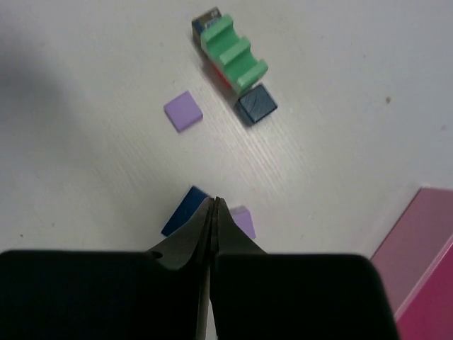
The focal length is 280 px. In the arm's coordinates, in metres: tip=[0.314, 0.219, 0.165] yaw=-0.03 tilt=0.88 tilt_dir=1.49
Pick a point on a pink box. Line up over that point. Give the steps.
Pink box: pixel (425, 263)
Spot straight below the gripper: (211, 188)
Gap right in the picture ≈ 0.193 m
Gap up in the picture ≈ -0.063 m
Picture right, in the arm's axes = (cos(yaw), sin(yaw)) = (cos(-0.03), sin(-0.03)) = (1.000, -0.030)
Picture up, in the arm's axes = (-sin(yaw), cos(yaw)) = (0.030, 1.000)
Move = gap right · picture right + gap up · picture up = 0.193 · (1.000, -0.030) + (-0.063) · (0.030, 1.000) = (0.191, -0.069) m
New position = tip + move = (0.314, 0.219) + (0.191, -0.069) = (0.505, 0.150) m
Distance to move = √(0.191² + (-0.069)²) = 0.203 m
Lined up to begin with (within 0.02 m)? 0.203 ≥ 0.02, so no
